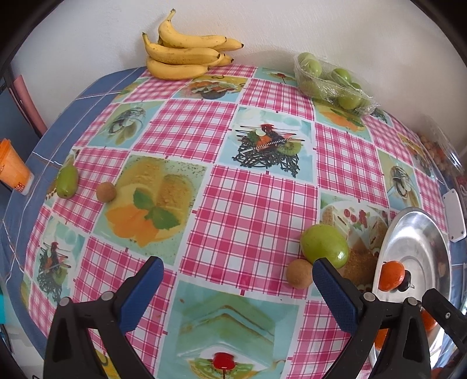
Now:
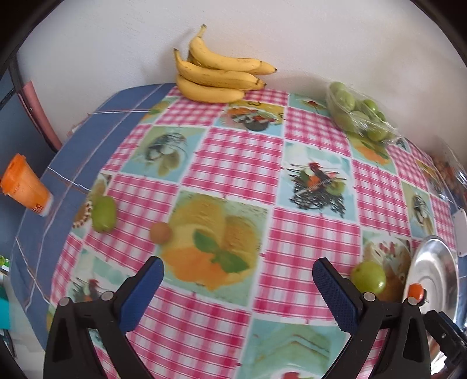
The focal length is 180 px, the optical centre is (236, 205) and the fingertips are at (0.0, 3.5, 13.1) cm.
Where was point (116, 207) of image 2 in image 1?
[79, 175]
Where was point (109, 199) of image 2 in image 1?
[72, 168]
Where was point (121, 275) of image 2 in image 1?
[74, 234]
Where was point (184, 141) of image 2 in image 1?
[143, 113]
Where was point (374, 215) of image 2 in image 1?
[338, 179]
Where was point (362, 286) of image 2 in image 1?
[314, 254]
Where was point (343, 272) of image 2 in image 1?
[292, 238]
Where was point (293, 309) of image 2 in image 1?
[226, 275]
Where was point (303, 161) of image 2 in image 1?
[254, 123]
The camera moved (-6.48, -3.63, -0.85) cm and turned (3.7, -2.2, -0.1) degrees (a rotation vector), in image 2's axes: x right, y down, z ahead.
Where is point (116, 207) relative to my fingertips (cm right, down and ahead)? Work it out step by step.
Same point in image 1: (79, 175)
Lens distortion: too large to triangulate
Depth ≈ 21.9 cm
Right of the camera ≈ -17.5 cm
Down from the camera ≈ 0.3 cm
From the fingertips = (right, down, depth) − fingertips = (-17.5, 0.3, 21.9) − (0.0, 3.5, 13.1) = (-17.5, -3.2, 8.8) cm
Between the fingers? no
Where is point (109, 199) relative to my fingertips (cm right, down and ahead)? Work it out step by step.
Same point in image 1: (72, 168)
Lens distortion: too large to triangulate
Depth ≈ 19.8 cm
Right of the camera ≈ -17.3 cm
Down from the camera ≈ -0.8 cm
From the fingertips = (right, down, depth) − fingertips = (-17.3, -0.8, 19.8) − (0.0, 3.5, 13.1) = (-17.3, -4.3, 6.7) cm
Between the fingers? no
